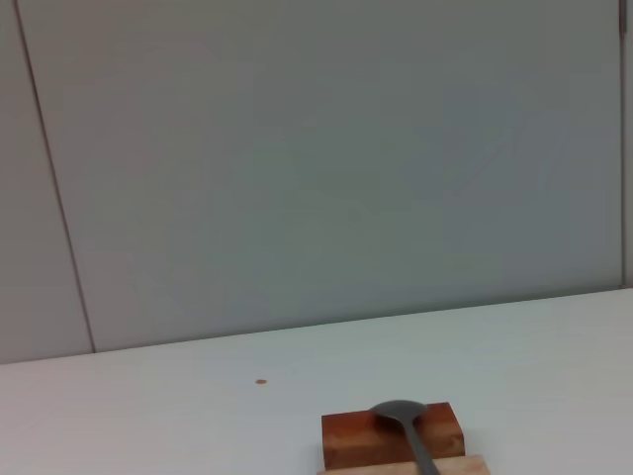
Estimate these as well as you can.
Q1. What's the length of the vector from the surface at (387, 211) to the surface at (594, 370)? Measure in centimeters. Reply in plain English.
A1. Taking depth into account, the surface at (387, 211) and the surface at (594, 370) are 16.9 cm apart.

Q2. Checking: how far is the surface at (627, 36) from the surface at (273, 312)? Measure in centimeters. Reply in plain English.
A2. A straight line from the surface at (627, 36) to the surface at (273, 312) would be 31.1 cm long.

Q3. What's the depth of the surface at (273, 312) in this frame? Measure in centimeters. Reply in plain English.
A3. Looking through the camera, the surface at (273, 312) is about 45.1 cm away.

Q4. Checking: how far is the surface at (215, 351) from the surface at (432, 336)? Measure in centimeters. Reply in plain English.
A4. A straight line from the surface at (215, 351) to the surface at (432, 336) would be 15.2 cm long.

